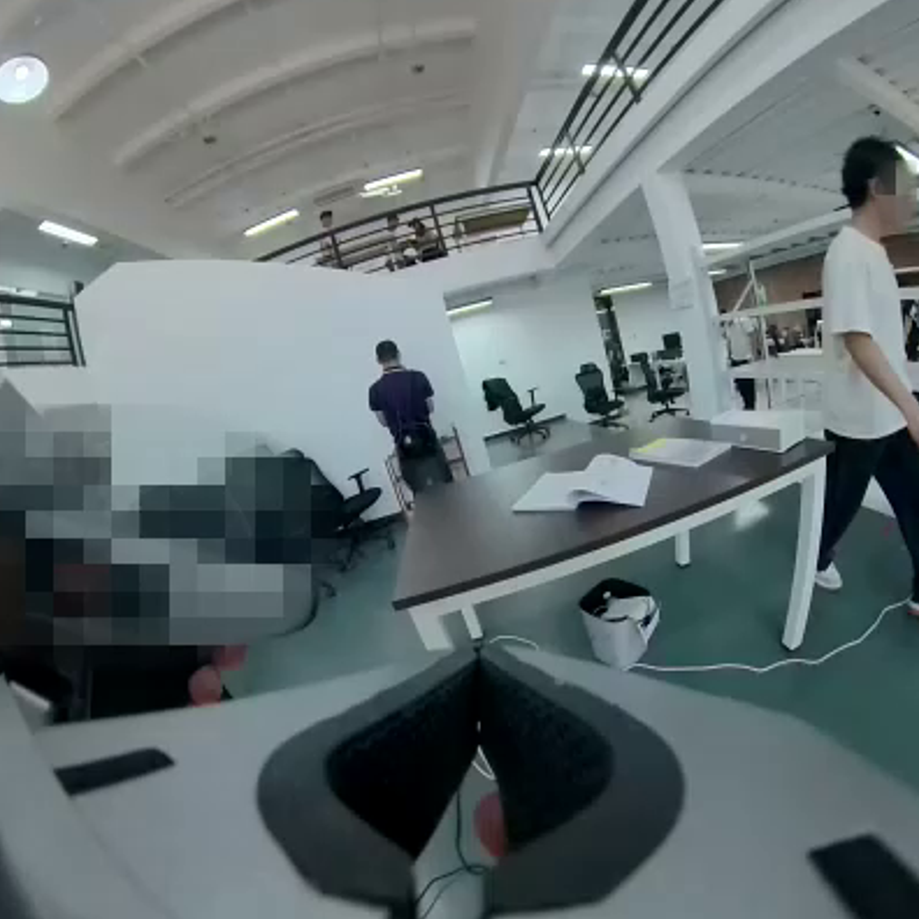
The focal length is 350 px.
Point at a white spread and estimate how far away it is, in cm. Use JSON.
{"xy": [588, 483], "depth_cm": 86.8}
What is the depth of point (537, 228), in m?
4.384
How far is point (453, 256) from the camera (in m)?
4.281
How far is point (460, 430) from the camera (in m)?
3.312
